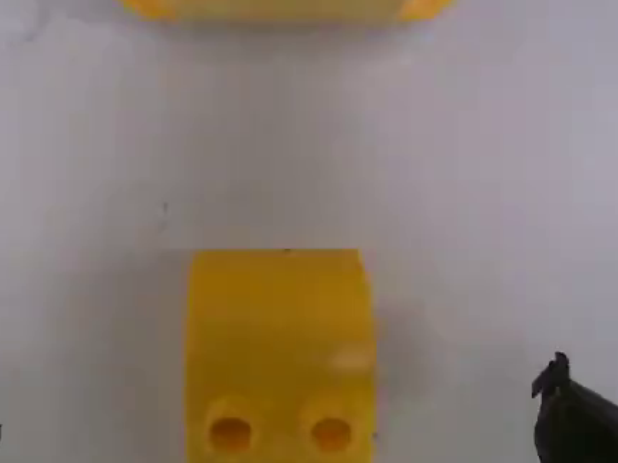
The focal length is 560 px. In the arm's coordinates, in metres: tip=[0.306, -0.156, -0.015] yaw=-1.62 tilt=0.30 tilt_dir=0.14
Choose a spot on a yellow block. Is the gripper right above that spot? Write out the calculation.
Yellow block: at (279, 354)
Where the gripper would land: (265, 412)
Error right in the picture ≈ 0.002 m
Error up in the picture ≈ 0.014 m
Picture right, in the arm's axes = (cos(yaw), sin(yaw)) = (cos(-1.62), sin(-1.62)) = (-0.049, -0.999)
Picture up, in the arm's axes = (-sin(yaw), cos(yaw)) = (0.999, -0.049)
Move = error right · picture right + error up · picture up = 0.002 · (-0.049, -0.999) + 0.014 · (0.999, -0.049) = (0.014, -0.003) m
Target = tip + move = (0.306, -0.156) + (0.014, -0.003) = (0.320, -0.159) m
Length of the move = √(0.014² + (-0.003)²) = 0.014 m
Lined up (within 0.02 m)? 0.014 < 0.02, so yes
